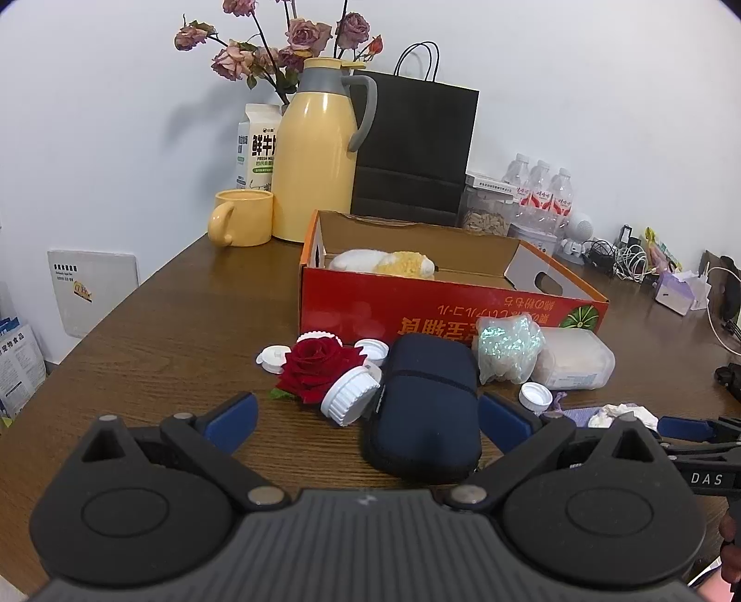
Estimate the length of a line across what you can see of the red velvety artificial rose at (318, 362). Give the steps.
True size ≈ 4.8 cm
Opposite edges: (287, 392), (339, 344)
Size in pixels = √((339 − 287)² + (392 − 344)²) = 71 px
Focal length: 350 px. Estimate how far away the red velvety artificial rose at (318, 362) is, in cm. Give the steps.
Distance from the camera = focal length × true size ÷ size in pixels = 350 × 4.8 ÷ 71 = 23.7 cm
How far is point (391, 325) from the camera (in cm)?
30.1
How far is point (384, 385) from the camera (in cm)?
23.3
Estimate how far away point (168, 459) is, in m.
0.080
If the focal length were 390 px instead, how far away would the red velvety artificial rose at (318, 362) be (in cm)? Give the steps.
Distance from the camera = focal length × true size ÷ size in pixels = 390 × 4.8 ÷ 71 = 26.4 cm
